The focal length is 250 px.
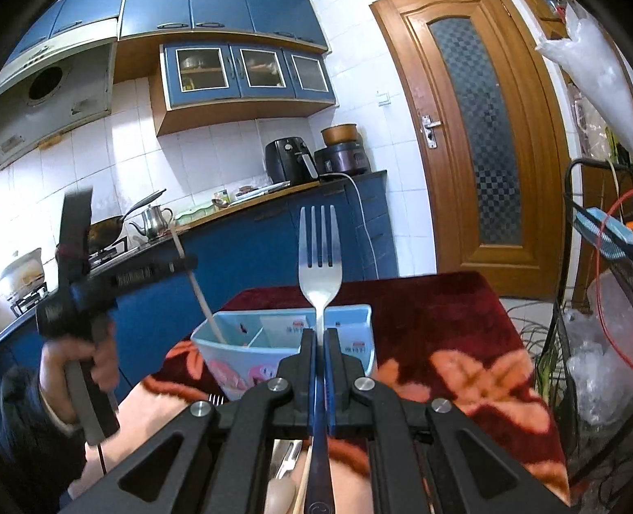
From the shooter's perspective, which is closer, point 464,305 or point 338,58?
point 464,305

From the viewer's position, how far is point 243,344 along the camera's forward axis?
29.4 cm

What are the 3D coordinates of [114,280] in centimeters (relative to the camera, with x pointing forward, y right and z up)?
(13.6, -14.6, -1.4)

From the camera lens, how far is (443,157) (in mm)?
1100

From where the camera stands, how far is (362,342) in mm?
235

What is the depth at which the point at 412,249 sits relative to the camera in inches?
60.77

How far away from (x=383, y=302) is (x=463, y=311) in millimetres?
141

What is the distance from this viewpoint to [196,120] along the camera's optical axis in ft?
3.409

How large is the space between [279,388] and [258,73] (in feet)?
4.755

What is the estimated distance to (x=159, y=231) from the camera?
0.998m

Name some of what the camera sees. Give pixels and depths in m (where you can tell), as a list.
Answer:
- holder (234, 358): 0.216 m
- steel fork (319, 270): 0.142 m
- dark red floral cloth (438, 315): 0.333 m
- spoon (280, 497)

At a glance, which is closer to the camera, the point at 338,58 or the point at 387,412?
the point at 387,412

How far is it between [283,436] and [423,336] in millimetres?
289

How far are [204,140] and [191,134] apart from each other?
0.294 feet

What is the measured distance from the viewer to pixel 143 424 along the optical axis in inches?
8.92

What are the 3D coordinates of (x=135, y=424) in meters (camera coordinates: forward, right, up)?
(0.227, -0.263, -0.235)

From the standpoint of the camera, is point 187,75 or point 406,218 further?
point 406,218

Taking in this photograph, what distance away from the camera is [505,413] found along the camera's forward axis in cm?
14.8
